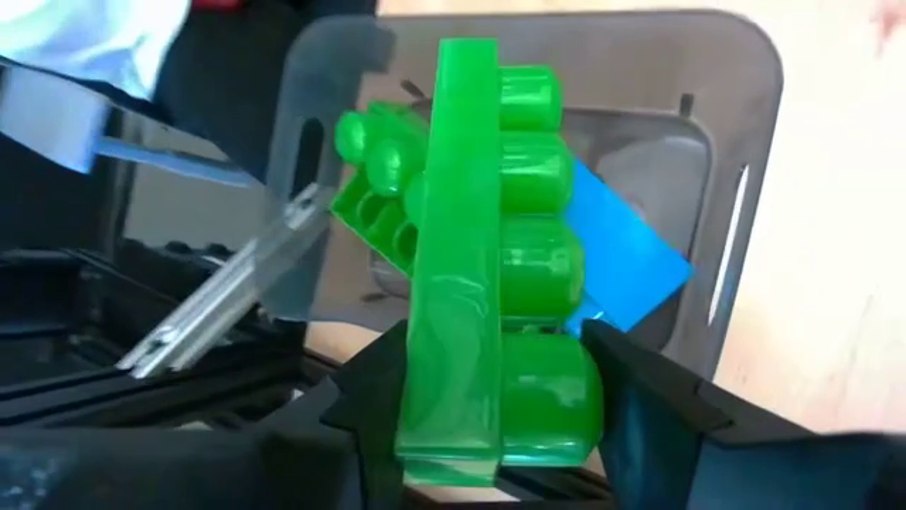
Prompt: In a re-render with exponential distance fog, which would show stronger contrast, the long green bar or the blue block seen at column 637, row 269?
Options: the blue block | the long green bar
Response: the long green bar

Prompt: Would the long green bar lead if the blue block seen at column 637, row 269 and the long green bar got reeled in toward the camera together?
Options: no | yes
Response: yes

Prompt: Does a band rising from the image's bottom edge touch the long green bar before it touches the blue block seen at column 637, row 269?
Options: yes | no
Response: yes

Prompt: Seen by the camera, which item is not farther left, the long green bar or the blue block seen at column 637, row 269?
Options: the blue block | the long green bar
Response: the blue block

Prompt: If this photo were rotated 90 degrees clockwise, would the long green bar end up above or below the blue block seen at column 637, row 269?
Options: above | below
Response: above

